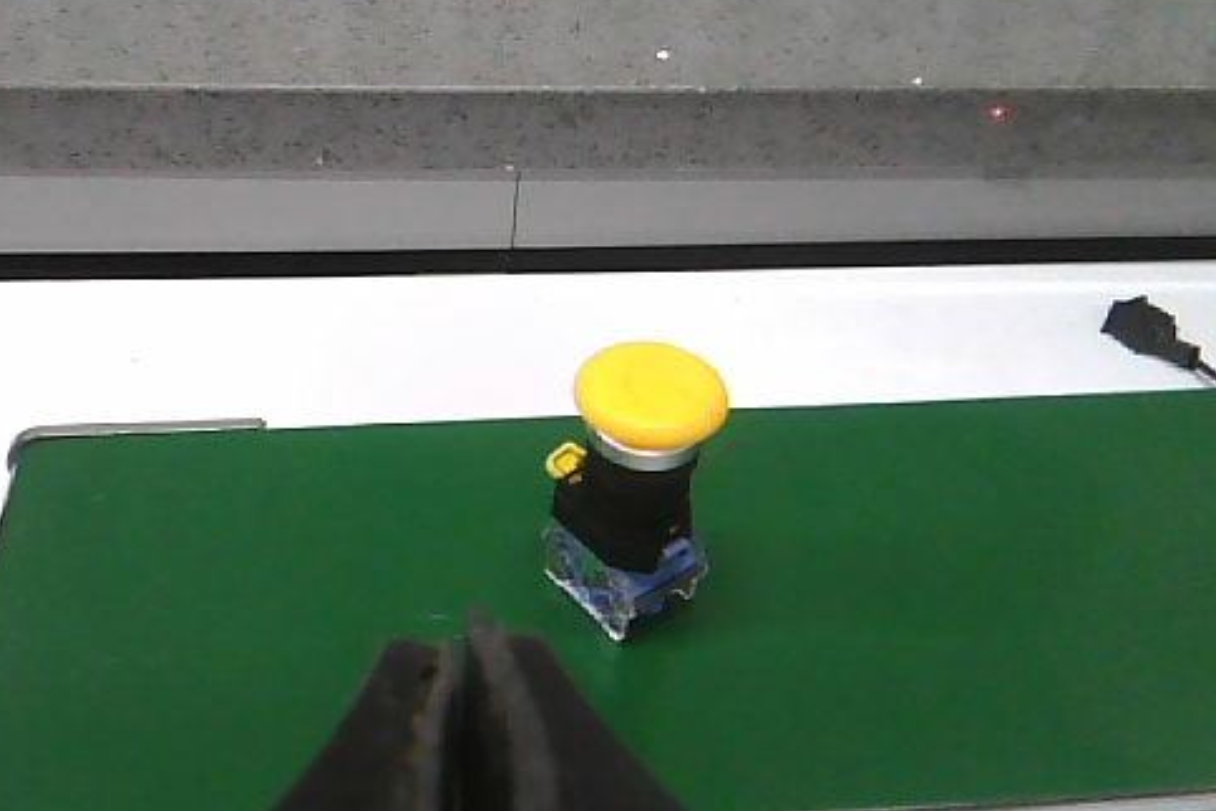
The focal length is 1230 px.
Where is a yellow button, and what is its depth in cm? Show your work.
Location: (645, 394)
Edges: (577, 396), (726, 396)
Size in pixels = 726 - 577 = 149 px
Real size ≈ 3.6 cm
Distance = focal length · real size / size in pixels = 1230 · 3.6 / 149 = 29.7 cm
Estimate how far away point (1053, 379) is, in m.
0.53
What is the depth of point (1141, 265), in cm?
60.1
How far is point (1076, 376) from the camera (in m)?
0.54
